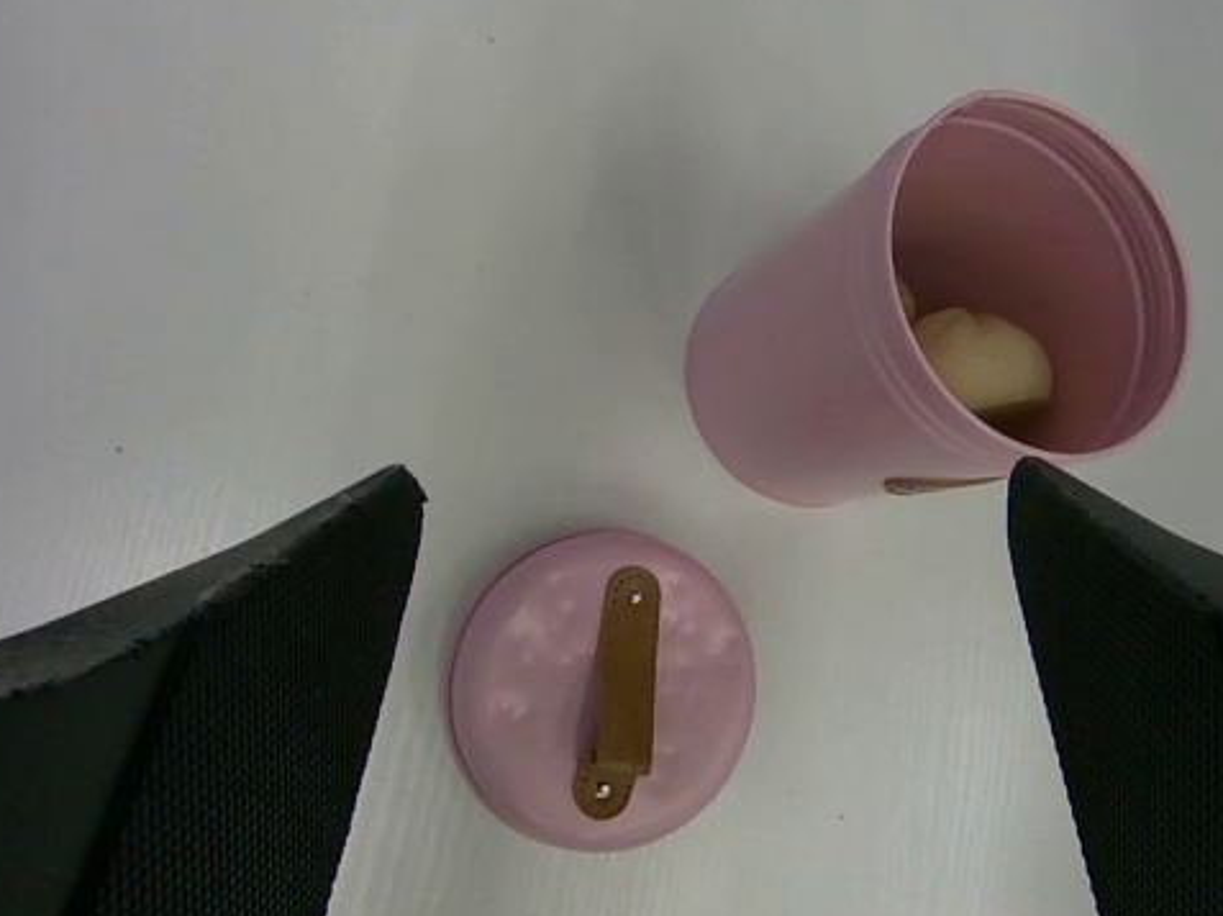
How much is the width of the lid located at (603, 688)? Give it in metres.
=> approximately 0.106 metres
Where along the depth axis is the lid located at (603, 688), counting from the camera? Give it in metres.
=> approximately 0.332 metres
